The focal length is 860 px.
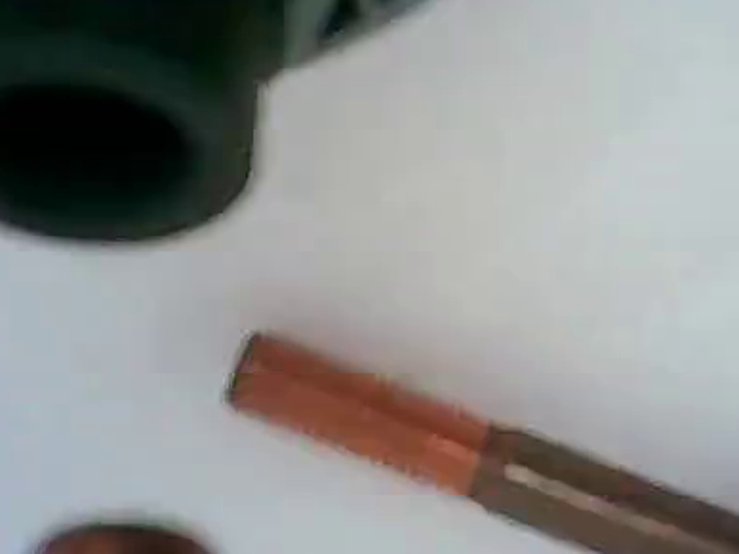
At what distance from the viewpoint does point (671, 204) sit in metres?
0.21

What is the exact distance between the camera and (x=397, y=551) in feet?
0.66

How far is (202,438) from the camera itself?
0.21 meters

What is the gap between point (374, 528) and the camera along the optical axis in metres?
0.20

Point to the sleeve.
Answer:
(82,122)

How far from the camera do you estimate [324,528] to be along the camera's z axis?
0.664 ft

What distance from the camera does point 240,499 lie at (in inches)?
8.02
